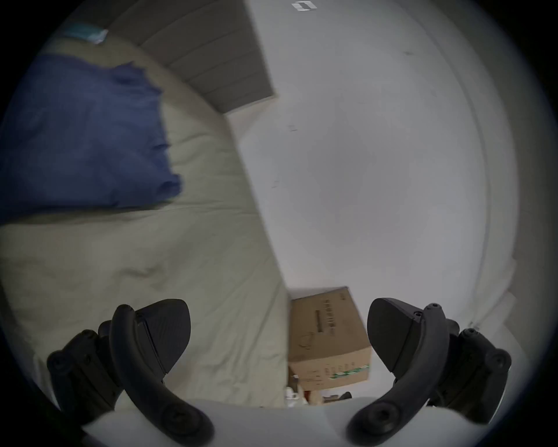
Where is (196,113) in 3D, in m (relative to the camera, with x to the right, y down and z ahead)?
(-0.277, -0.368, 0.426)

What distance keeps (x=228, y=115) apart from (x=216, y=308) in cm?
93.6

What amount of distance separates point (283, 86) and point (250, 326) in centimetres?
135.9

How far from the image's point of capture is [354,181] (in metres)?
1.002

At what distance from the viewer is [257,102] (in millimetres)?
915

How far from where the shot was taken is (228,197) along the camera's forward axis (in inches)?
23.69

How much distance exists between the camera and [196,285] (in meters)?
0.321

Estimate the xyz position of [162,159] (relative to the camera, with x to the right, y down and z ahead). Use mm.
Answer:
(-250, -139, 280)

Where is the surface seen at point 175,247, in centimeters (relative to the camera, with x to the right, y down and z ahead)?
(-20.9, 4.7, 29.1)

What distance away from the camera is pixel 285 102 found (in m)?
0.911

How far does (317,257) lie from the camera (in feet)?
3.794

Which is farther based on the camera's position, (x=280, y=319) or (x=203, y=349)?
(x=280, y=319)

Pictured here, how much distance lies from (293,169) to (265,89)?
21.41 inches

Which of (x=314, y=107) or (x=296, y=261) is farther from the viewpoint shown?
(x=296, y=261)

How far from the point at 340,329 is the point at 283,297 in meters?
0.444

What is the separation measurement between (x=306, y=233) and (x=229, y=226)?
2.211 ft

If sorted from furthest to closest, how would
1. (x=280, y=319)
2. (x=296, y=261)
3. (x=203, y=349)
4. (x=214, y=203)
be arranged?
(x=296, y=261)
(x=280, y=319)
(x=214, y=203)
(x=203, y=349)

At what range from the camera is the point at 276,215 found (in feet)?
3.673

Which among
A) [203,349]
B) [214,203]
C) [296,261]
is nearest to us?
[203,349]

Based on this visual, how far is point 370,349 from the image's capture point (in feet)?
2.128

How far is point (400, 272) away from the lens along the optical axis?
1.094m

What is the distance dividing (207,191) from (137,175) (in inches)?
9.69

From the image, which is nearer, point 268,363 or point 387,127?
point 268,363
